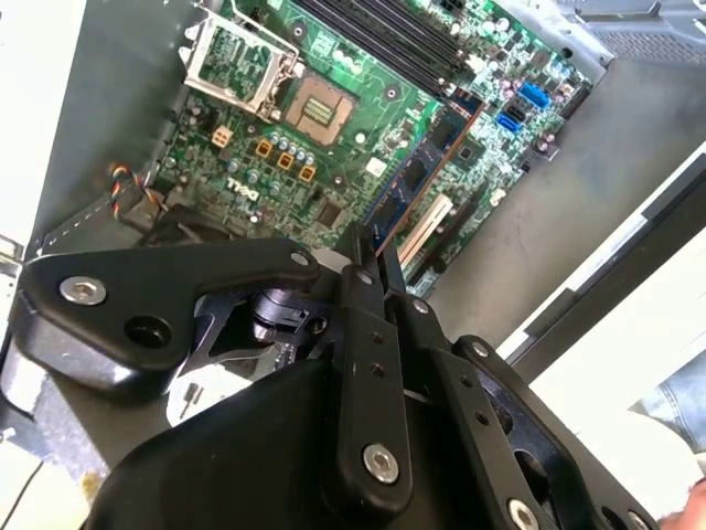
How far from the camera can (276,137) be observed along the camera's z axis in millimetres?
320

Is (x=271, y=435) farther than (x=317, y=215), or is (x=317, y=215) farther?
(x=317, y=215)

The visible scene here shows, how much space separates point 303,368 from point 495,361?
0.056m

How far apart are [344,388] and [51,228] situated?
0.223 m

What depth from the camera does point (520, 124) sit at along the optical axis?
1.043 ft

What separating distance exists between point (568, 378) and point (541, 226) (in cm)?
24.7

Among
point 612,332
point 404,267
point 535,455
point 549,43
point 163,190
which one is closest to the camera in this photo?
point 535,455

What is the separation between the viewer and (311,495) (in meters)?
0.062

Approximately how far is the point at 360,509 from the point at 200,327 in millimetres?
50

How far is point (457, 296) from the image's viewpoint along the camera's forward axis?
13.70 inches

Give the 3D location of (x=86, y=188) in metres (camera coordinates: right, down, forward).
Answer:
(-0.152, -0.043, 0.247)

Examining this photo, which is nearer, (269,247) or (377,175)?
(269,247)

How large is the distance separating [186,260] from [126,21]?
168mm

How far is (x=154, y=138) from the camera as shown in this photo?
32.2cm

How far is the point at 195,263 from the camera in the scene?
89 millimetres

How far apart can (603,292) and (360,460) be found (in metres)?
0.188

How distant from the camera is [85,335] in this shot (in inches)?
2.50

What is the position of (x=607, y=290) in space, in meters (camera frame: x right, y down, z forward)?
(0.122, 0.013, 0.206)

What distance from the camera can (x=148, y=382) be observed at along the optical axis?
0.217 feet

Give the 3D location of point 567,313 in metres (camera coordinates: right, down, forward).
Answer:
(0.106, 0.024, 0.214)

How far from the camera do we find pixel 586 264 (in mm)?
206

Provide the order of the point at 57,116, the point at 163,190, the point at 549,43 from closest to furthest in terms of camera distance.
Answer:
the point at 57,116 < the point at 549,43 < the point at 163,190

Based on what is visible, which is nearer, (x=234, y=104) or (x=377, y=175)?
(x=234, y=104)
